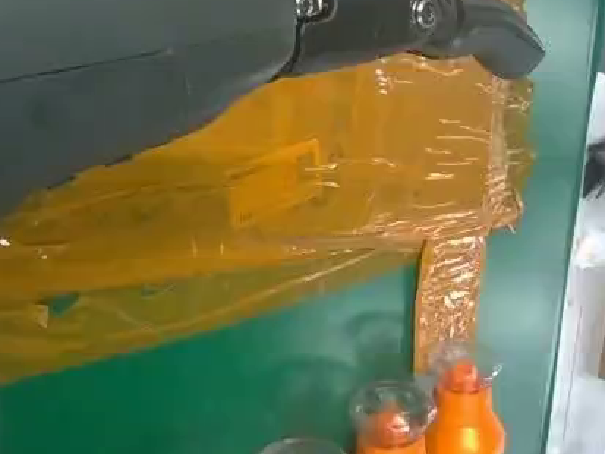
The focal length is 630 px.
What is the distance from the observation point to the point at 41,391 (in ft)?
0.899

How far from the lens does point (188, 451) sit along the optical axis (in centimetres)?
34.1

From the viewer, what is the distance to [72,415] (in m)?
0.286

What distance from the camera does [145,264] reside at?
11.75 inches

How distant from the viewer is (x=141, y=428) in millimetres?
315

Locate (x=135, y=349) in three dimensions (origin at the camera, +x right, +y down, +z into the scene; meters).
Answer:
(-0.076, 0.056, 0.305)

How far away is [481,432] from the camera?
48.3cm

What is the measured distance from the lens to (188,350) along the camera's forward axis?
0.331 m

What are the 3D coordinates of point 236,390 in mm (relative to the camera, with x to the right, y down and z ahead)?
(-35, 91, 361)

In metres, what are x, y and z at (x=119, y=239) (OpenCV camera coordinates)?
(-0.078, 0.005, 0.286)

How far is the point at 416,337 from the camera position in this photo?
1.644 ft

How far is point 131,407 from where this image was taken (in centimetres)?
31.0
